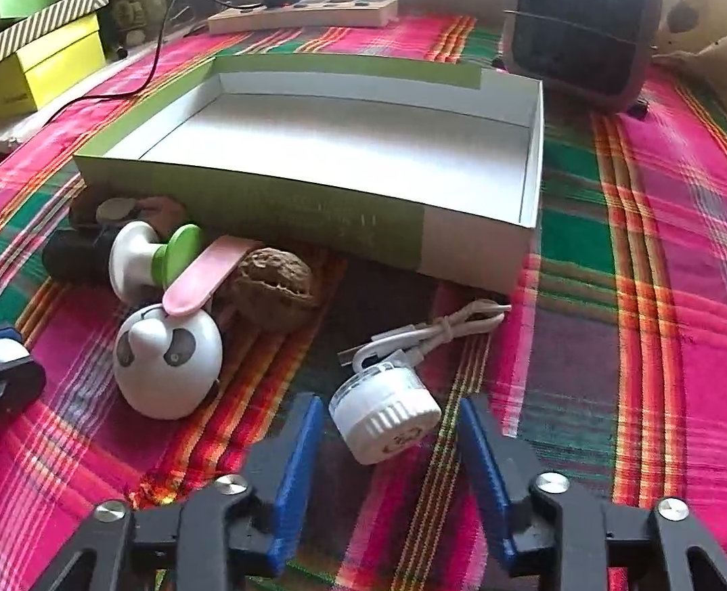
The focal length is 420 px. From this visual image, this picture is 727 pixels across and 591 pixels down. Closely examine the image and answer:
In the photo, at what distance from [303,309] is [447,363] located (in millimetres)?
52

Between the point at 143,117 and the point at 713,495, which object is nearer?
the point at 713,495

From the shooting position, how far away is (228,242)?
15.4cm

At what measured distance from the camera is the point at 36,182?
25.4 centimetres

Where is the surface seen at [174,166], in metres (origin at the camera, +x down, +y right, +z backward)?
(-0.056, -0.083, -0.164)

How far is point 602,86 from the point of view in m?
0.24

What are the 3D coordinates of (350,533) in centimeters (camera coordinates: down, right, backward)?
(6.8, -0.4, -10.5)

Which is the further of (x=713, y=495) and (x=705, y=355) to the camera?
(x=705, y=355)

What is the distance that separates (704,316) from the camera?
14.2cm

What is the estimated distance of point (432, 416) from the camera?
107mm

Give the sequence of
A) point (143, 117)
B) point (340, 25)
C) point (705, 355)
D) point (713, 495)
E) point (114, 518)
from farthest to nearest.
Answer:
1. point (340, 25)
2. point (143, 117)
3. point (705, 355)
4. point (713, 495)
5. point (114, 518)

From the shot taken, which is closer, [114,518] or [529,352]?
[114,518]

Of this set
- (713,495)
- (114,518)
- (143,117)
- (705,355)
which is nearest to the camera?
(114,518)

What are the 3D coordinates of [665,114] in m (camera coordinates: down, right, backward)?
(-0.167, 0.272, -0.279)

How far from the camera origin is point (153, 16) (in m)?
0.51

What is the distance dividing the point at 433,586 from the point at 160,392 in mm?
102

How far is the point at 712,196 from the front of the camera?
0.20 metres

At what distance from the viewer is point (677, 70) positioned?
36.6cm

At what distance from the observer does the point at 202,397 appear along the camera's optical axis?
0.417ft

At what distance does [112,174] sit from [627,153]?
31.2cm

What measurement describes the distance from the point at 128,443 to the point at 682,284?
24.1 centimetres

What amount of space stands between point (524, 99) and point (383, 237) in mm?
149

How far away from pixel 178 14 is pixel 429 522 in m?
0.77
